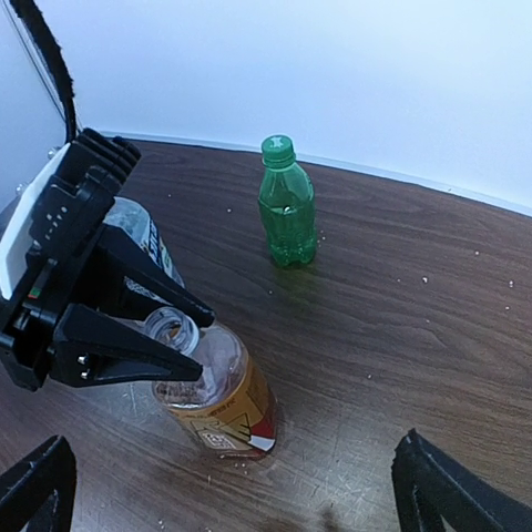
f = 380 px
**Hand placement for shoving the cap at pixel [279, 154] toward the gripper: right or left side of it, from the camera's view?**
Right.

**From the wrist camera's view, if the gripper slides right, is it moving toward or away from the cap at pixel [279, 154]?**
Toward.

